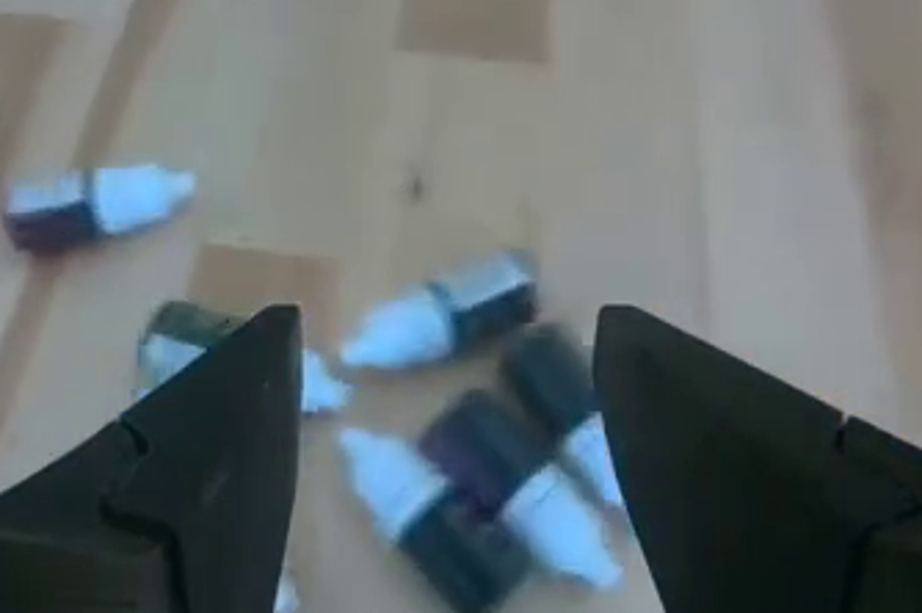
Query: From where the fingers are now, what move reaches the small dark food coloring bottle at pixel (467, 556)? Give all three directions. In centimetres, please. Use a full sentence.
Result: From the current fingertip position, the small dark food coloring bottle at pixel (467, 556) is reached by moving 1.0 cm right, 7.7 cm down and 4.7 cm forward.
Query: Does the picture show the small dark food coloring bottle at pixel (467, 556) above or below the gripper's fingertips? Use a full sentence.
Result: In the picture, the small dark food coloring bottle at pixel (467, 556) is below the gripper's fingertips.
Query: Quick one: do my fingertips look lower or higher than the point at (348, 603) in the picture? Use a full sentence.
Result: The fingertips are higher in the picture.
